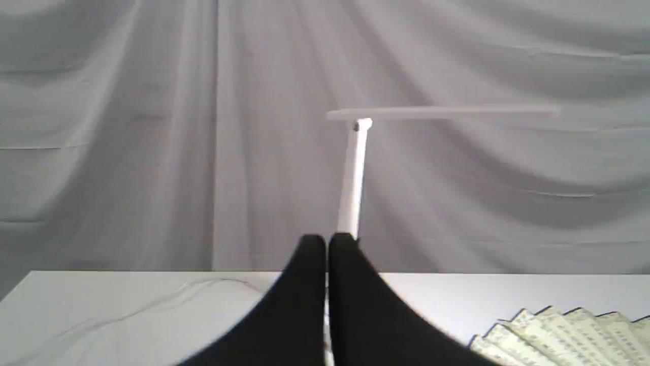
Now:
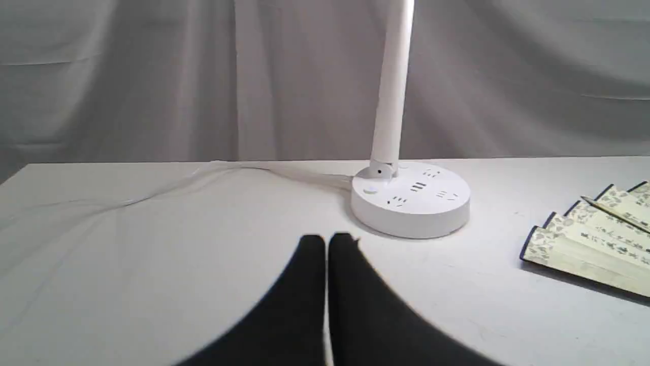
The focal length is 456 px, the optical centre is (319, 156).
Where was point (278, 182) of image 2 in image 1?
[251, 296]
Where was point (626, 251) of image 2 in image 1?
out of view
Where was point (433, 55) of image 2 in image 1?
[394, 152]
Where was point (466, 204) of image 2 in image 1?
hidden
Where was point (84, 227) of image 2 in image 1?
[84, 344]
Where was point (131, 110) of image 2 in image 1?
[114, 194]
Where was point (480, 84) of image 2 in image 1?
[435, 178]
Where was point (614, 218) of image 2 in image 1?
[522, 341]
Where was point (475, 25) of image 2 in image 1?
[430, 128]
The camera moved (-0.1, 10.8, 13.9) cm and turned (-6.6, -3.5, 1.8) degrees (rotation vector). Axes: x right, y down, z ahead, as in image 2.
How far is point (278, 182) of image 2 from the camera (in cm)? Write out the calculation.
In image 1: (251, 296)
Lens distortion: small
With the camera's turn undone = (251, 296) rotated by (6.6, 3.5, -1.8) degrees = (284, 241)
Disparity in y = 241 - 182 = 59 px
Pixels from centre = 241 - 156 = 85 px
Depth = (focal length * move down - pixels from centre * move ahead) / disparity = (456 * 10.8 - 85 * 13.9) / 59 = (4924.8 - 1181.5) / 59 = 3743.3 / 59 = 63.4 cm
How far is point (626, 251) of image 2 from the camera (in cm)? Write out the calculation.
In image 1: out of view, so can't triangulate
Depth ~ 48.3 cm
